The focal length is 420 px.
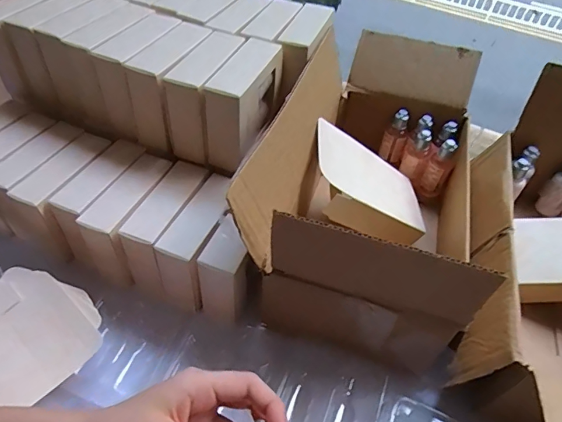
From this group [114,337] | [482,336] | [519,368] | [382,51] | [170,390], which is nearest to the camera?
[170,390]

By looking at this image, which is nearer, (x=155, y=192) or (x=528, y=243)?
(x=155, y=192)

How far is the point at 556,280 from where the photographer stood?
0.417 metres

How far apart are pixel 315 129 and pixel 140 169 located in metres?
0.182

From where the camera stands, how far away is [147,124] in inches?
16.62

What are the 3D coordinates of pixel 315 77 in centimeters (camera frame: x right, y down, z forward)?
(3.6, -14.2, 44.8)

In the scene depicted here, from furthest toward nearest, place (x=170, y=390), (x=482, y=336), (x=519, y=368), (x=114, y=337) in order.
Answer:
(x=114, y=337)
(x=482, y=336)
(x=519, y=368)
(x=170, y=390)

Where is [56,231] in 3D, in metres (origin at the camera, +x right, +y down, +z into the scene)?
(-0.222, 0.020, 0.416)

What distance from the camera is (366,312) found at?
0.344m

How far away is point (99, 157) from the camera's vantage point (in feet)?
1.396

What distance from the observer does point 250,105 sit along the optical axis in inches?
15.76

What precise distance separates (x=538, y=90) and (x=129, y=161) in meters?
0.468

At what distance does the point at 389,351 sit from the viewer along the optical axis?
35.9 cm

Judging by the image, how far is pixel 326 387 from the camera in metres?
0.366

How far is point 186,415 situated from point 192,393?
12 millimetres

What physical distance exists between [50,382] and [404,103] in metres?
0.480

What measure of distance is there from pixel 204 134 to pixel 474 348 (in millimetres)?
309

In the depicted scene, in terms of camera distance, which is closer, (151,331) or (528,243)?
(151,331)

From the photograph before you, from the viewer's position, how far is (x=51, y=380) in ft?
1.089

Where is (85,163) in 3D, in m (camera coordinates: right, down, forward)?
(-0.194, -0.047, 0.418)

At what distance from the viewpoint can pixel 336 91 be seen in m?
0.514

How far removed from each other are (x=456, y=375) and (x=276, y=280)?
172 mm
